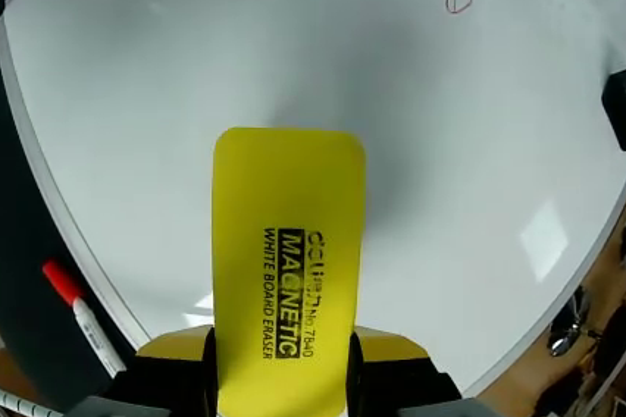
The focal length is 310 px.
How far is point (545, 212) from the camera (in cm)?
18.2
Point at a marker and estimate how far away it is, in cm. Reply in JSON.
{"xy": [60, 281], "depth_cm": 18.2}
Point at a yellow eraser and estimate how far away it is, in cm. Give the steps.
Position in the image: (290, 185)
Opposite edges: (213, 276), (357, 276)
Span in the image = 357 - 213 = 144 px
Actual span: about 4.4 cm
Distance from the camera = focal length * actual span / span in the image = 310 * 4.4 / 144 = 9.5 cm
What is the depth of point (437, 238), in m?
0.183
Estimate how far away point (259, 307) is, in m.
0.089
